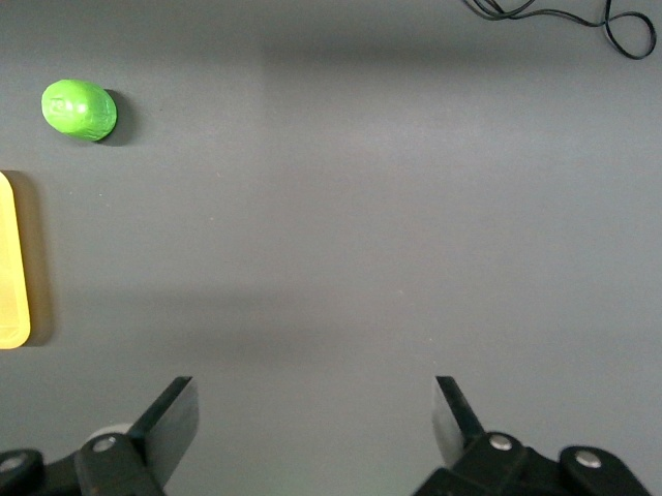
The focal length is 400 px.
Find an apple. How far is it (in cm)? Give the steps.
Position in the image: (78, 109)
Edges: (71, 135), (87, 82)
Size in the image = √((87 - 71)² + (135 - 82)²) = 55 px
Physical size ≈ 7.0 cm
Depth = focal length × physical size / size in the image = 400 × 7.0 / 55 = 50.9 cm
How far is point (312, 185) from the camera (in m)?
0.562
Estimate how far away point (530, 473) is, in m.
0.098
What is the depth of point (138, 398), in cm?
61.9
